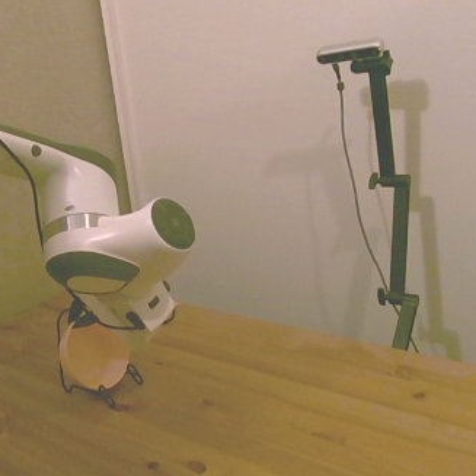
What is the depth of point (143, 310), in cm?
76.9
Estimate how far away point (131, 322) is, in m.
0.778
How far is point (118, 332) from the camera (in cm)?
83.7
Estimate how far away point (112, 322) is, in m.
0.833
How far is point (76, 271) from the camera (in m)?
0.642
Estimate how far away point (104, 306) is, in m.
0.825
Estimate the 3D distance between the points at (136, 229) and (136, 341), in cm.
23.4
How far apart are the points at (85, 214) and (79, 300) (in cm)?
25.1
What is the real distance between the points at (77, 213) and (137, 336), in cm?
24.1
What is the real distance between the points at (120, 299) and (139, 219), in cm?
14.6
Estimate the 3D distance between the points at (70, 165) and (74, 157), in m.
0.012
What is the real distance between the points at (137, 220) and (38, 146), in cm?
14.2
